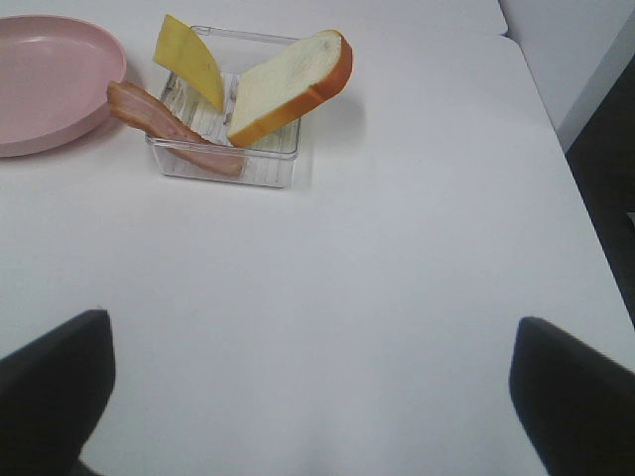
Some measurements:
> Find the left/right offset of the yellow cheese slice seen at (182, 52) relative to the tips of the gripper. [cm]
Something like 12.4 centimetres left.
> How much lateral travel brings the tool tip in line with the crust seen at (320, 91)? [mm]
For the crust seen at (320, 91): 10 millimetres right.
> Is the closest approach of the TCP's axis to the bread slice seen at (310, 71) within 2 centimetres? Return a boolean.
false
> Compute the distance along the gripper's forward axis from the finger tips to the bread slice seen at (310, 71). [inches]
The bread slice seen at (310, 71) is 14.2 inches ahead.
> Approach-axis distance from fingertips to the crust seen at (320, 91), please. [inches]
13.3 inches in the pointing direction.
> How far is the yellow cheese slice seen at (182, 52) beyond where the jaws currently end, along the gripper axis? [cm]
Close to 42.0 centimetres.
